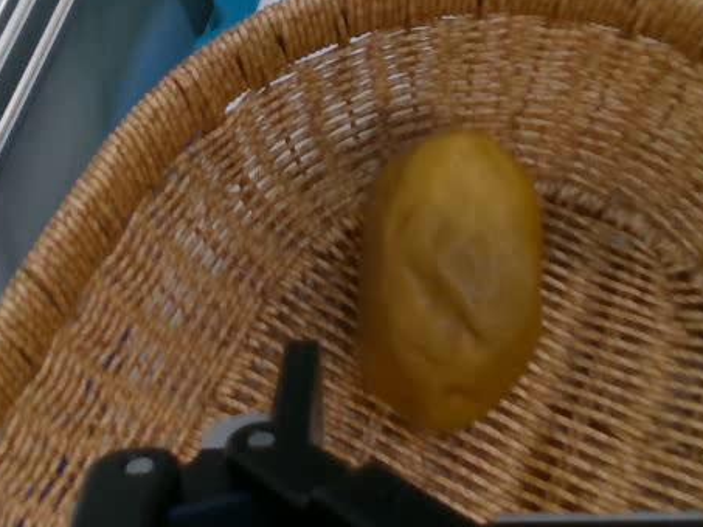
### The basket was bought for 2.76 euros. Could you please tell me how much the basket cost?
The basket cost 2.76 euros.

### how long the potato located at 450,276 is, in millimetres? Leave out the unit.
90

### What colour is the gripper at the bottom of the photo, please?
The gripper is mostly black.

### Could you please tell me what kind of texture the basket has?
A woven wicker texture

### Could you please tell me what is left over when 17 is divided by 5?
The remainder when 17 is divided by 5 is 2.

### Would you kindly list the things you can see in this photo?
I can see a wicker basket, a yellowish-brown object that looks like a potato, and part of a robot gripper.

### open gripper how much for the potato located at 450,276, in millimetres? Leave out the unit.
53

### Give me the range from the camera to the potato located at 450,276. Answer in millimetres. Leave out the unit.
264

